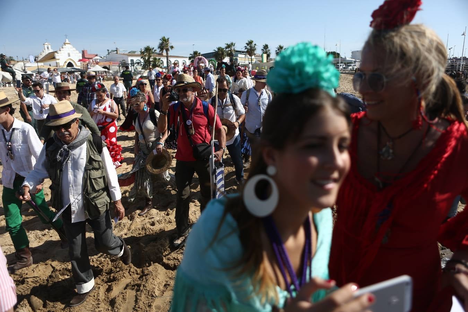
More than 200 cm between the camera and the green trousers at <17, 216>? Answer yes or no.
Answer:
yes
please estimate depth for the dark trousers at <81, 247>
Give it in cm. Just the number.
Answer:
300
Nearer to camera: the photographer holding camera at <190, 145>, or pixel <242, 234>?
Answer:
pixel <242, 234>
